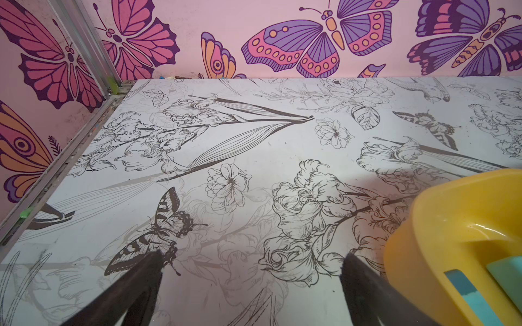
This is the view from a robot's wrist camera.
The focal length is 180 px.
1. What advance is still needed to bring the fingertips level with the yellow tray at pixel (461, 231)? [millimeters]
approx. 70 mm
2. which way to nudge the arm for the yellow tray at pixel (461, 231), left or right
right
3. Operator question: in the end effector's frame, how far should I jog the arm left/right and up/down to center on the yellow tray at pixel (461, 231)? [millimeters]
204 mm to the right and 53 mm down
